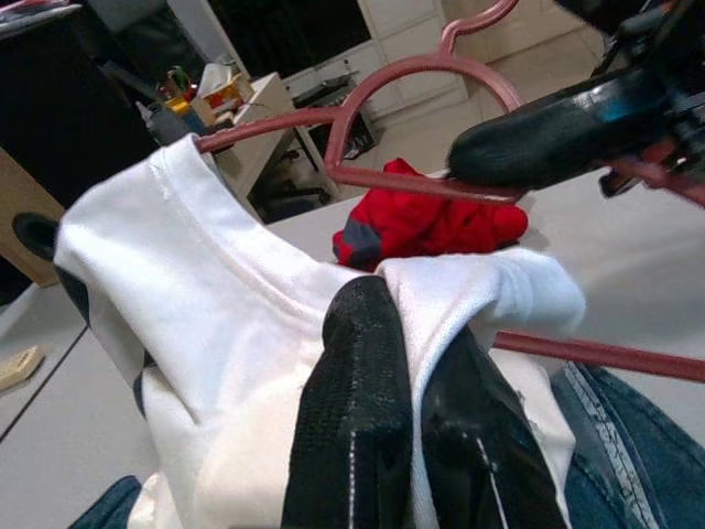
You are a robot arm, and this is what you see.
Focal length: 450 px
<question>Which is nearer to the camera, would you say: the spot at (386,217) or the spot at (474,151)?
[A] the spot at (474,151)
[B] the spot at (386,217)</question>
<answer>A</answer>
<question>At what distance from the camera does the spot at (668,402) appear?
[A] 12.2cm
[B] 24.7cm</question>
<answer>B</answer>
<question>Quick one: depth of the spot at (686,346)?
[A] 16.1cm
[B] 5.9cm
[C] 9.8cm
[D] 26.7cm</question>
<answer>D</answer>
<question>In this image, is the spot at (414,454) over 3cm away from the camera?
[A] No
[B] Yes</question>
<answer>B</answer>
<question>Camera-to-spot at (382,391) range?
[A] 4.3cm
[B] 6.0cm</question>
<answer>B</answer>
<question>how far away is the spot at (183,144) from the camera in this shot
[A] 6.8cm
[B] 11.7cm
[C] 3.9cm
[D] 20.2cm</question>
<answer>D</answer>
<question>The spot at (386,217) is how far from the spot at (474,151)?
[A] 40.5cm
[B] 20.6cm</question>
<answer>B</answer>
